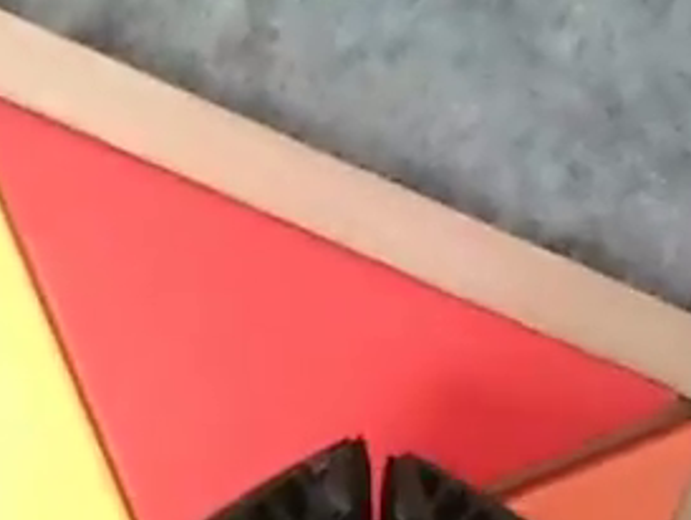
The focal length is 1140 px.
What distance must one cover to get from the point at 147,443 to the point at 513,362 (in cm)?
4.7

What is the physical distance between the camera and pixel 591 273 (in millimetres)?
146

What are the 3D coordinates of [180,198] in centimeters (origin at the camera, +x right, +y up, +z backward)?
(-2.1, 0.8, -14.6)

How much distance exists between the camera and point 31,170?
0.145m

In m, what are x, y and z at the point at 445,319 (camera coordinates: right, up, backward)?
(0.013, -0.008, -0.146)

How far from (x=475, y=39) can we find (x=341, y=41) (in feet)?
0.059

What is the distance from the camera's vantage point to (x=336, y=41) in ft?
0.508

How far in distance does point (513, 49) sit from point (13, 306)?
0.239ft

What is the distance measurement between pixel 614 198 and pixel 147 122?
0.063 meters

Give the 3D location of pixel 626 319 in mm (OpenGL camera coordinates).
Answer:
(37, -8, -146)

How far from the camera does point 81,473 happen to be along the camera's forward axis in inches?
5.72

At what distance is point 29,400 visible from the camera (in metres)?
0.145

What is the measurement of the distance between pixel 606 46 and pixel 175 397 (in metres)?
0.074

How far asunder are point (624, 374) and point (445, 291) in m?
0.026

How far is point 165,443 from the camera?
14.5 centimetres

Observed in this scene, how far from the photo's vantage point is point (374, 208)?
0.146m

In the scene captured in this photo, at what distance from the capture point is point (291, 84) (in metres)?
0.155

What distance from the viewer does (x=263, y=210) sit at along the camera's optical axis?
14.6 centimetres
